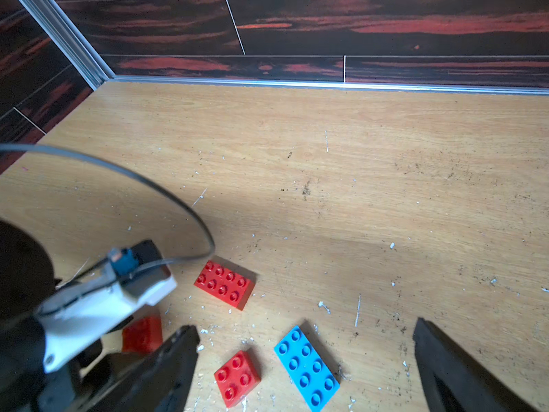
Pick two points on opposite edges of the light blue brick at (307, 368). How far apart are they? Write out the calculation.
True size ≈ 3.4 cm
Endpoints: (291, 380), (322, 358)
Size in pixels = √((322 − 291)² + (380 − 358)²) = 38 px
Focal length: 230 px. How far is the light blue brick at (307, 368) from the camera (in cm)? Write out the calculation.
Distance from the camera = focal length × true size ÷ size in pixels = 230 × 3.4 ÷ 38 = 20.6 cm
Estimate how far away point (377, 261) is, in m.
0.282
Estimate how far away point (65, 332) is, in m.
0.160
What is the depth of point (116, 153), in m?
0.451
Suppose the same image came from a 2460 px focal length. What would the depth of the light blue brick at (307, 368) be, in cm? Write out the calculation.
Distance from the camera = focal length × true size ÷ size in pixels = 2460 × 3.4 ÷ 38 = 220.1 cm
